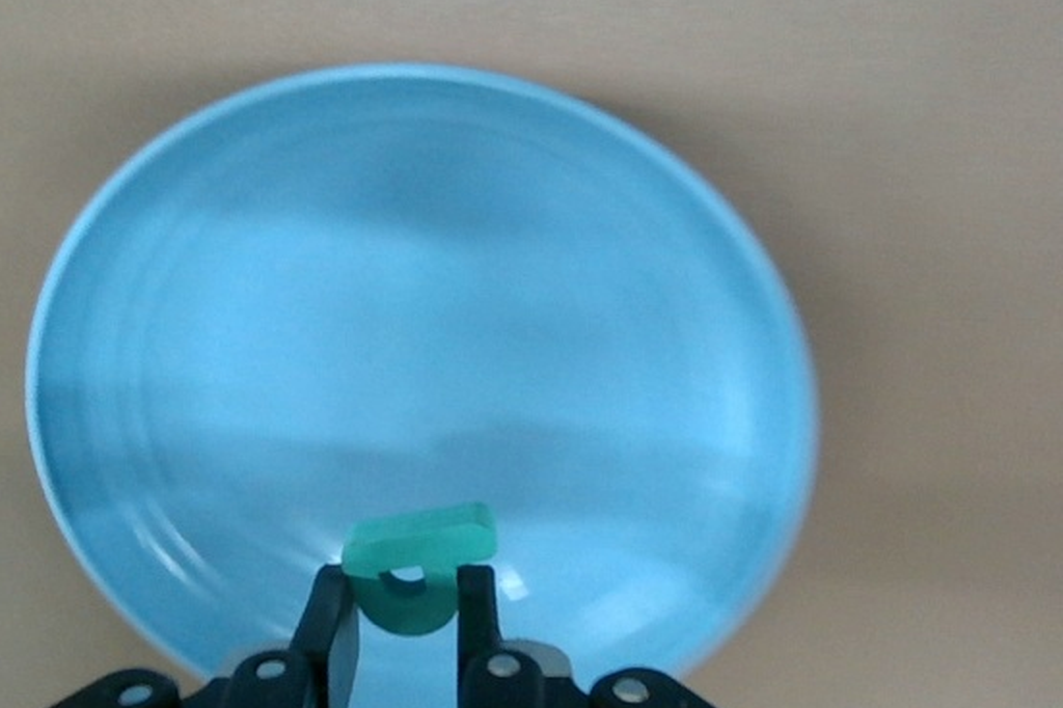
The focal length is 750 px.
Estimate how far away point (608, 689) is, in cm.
10.9
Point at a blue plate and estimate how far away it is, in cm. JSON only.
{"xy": [371, 292], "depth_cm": 20.1}
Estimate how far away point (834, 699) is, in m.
0.253
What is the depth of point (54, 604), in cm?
25.5
